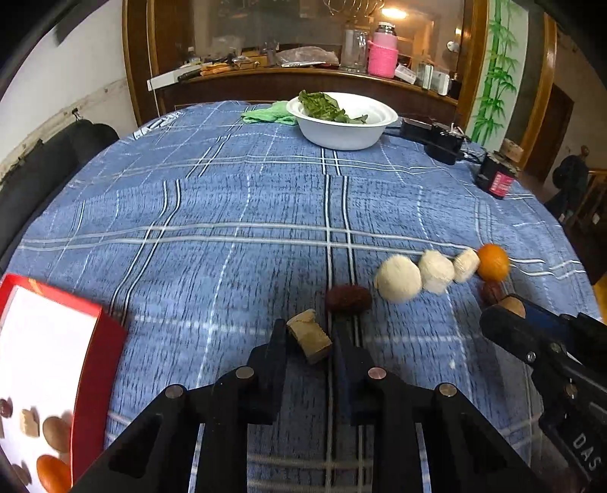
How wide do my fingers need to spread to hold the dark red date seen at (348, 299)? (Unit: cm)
1.8 centimeters
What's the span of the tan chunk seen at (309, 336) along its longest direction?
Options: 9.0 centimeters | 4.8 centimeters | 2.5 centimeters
2.5 centimeters
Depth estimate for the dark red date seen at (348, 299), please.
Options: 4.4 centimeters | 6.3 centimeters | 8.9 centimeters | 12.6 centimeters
12.6 centimeters
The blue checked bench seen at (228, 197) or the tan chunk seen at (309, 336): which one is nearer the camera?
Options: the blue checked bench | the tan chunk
the tan chunk
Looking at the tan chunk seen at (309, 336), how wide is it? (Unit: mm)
14 millimeters
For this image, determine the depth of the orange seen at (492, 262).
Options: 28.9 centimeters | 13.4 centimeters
13.4 centimeters
